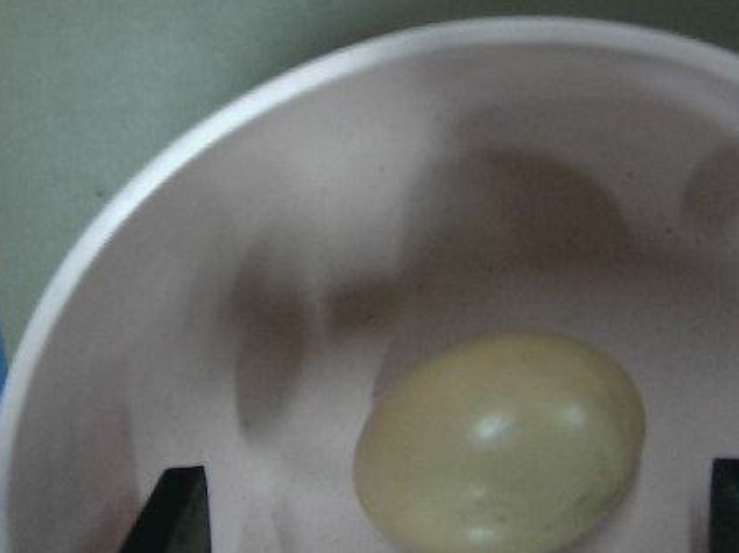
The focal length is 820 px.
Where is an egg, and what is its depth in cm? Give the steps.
Pixel: (500, 452)
Opposite edges: (383, 533), (621, 367)
Span in pixels = √((621 - 383)² + (533 - 367)²) = 290 px
True span ≈ 5.6 cm
Depth = focal length · true span / span in pixels = 820 · 5.6 / 290 = 15.8 cm
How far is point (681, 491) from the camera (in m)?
0.175
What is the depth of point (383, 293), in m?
0.177
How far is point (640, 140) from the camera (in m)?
0.150
